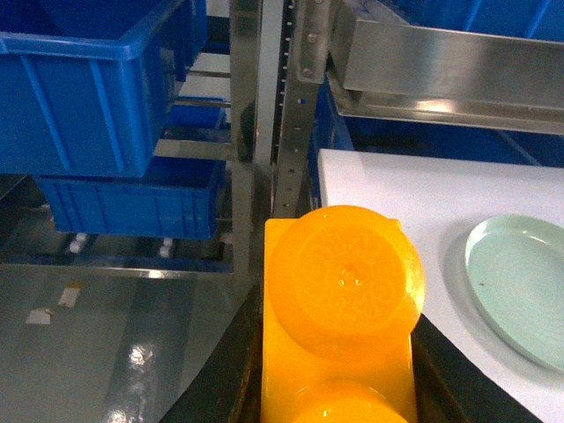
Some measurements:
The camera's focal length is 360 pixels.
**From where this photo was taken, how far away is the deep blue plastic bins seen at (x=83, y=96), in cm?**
38.9 cm

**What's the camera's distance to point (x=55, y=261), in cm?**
86.5 cm

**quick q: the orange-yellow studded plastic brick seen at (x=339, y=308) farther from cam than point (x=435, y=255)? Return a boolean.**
False

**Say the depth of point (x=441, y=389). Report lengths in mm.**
65 mm

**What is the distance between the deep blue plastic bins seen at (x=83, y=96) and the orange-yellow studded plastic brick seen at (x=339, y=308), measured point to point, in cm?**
42.9 cm

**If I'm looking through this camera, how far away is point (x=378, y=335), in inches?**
2.5 in

